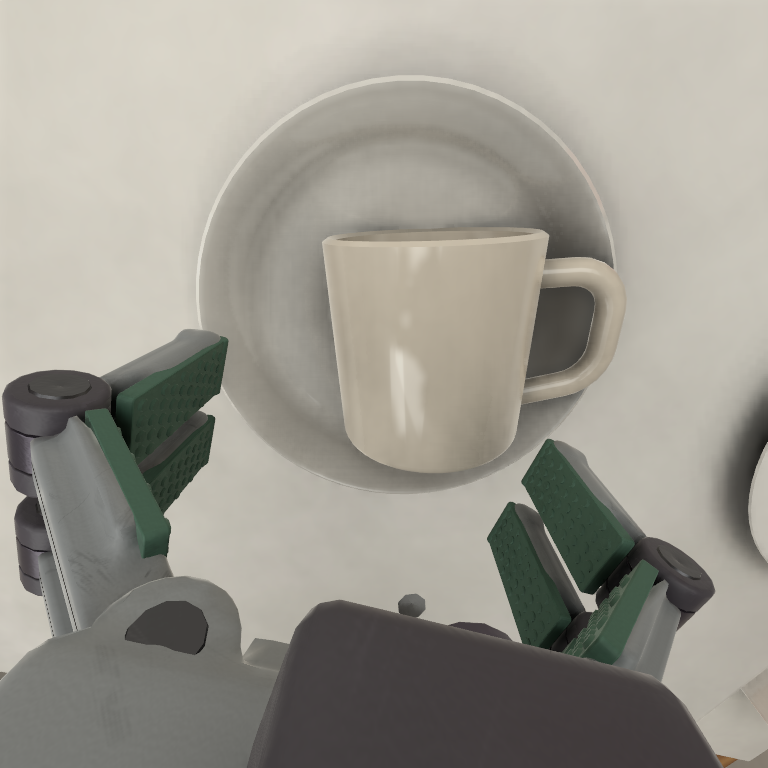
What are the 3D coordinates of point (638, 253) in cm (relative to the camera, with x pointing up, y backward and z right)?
(6.7, -18.9, 13.1)

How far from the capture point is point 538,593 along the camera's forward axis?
111 millimetres

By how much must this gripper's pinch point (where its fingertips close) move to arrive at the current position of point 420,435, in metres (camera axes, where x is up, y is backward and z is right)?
(0.005, 0.000, 0.017)

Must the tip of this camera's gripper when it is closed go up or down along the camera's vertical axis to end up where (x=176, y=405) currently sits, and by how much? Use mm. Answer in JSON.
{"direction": "up", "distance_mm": 18}

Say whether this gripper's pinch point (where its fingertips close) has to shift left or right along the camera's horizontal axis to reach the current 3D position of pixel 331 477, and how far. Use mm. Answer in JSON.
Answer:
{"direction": "left", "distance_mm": 24}

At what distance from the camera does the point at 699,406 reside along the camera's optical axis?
0.224m

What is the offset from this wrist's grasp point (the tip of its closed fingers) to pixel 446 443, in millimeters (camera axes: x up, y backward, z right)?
(2, -1, 27)

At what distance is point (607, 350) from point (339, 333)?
0.357ft

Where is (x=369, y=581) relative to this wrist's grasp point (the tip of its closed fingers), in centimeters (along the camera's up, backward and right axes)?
(-13.3, -15.8, -0.8)

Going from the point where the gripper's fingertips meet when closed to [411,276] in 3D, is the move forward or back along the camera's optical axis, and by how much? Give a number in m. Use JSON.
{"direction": "back", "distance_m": 0.024}

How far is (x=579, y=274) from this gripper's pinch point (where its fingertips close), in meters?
0.101

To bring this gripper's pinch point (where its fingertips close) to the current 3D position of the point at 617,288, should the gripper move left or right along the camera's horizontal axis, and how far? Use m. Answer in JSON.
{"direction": "right", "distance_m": 0.093}

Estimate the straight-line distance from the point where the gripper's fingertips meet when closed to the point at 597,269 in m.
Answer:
0.107

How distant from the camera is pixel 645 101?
0.163m

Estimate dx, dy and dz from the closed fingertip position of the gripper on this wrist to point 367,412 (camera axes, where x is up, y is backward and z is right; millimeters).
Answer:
(13, -7, -2)

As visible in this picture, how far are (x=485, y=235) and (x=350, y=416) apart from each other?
101 mm

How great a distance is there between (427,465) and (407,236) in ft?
0.356

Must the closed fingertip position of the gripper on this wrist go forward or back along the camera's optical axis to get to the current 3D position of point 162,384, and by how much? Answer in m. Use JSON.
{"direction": "back", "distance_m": 0.048}

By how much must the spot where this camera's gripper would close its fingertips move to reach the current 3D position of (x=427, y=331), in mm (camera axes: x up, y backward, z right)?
(40, 18, 18)

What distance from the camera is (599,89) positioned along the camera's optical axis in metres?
0.162
